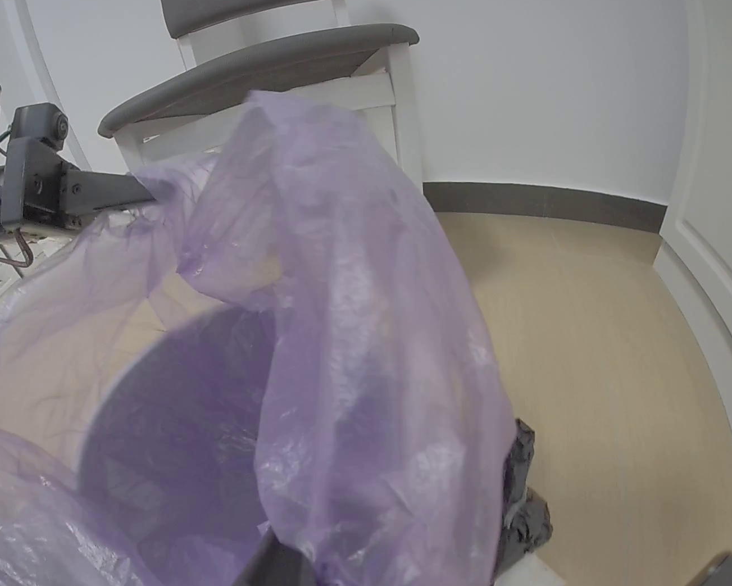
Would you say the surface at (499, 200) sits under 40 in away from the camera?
yes
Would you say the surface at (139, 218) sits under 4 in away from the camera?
no
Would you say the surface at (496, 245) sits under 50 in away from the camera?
yes
